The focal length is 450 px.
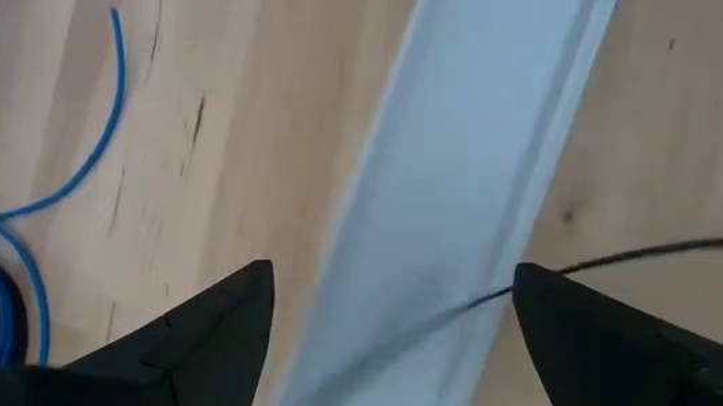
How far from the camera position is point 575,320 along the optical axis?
0.082m

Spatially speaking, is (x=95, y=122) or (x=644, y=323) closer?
(x=644, y=323)

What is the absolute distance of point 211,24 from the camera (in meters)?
0.175

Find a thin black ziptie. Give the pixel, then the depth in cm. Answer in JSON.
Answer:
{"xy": [660, 250], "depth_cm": 12.4}

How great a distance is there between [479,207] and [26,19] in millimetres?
216

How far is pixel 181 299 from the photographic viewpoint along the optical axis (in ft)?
0.524

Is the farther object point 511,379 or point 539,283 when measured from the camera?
point 511,379

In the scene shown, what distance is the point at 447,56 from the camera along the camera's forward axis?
0.144m

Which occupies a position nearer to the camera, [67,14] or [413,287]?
[413,287]

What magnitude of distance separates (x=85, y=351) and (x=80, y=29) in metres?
0.135

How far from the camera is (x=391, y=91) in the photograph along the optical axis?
148 mm

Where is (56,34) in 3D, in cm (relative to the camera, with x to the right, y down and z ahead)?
(-13.4, -7.4, 19.5)

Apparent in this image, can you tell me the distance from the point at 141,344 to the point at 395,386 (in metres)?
0.090

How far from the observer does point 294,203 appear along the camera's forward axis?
15.4 centimetres

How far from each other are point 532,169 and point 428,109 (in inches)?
1.48

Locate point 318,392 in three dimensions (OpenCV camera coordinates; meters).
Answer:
(-0.014, 0.061, 0.141)

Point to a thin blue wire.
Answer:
(83, 174)

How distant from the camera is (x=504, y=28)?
141 mm

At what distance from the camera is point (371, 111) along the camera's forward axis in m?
0.151
